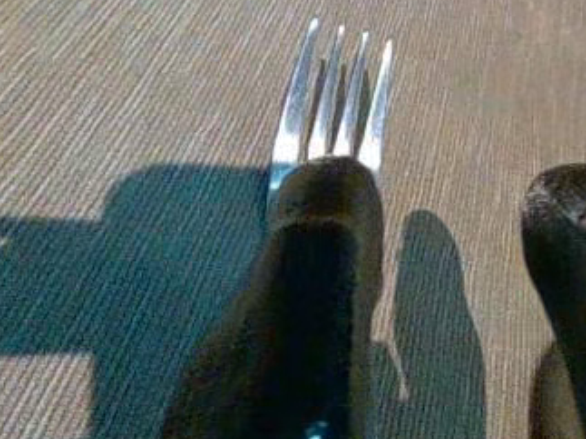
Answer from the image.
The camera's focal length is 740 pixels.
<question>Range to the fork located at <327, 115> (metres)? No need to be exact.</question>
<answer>~0.17 metres</answer>
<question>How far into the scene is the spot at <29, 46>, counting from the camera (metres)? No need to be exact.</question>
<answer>~0.15 metres</answer>
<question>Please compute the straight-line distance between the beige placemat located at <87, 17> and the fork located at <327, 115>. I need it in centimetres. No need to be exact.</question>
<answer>~6 centimetres</answer>
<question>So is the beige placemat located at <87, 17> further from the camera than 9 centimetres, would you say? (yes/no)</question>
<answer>yes</answer>
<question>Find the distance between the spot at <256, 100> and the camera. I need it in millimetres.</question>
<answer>~167 millimetres</answer>
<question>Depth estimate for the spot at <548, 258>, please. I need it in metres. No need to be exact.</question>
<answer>~0.09 metres</answer>
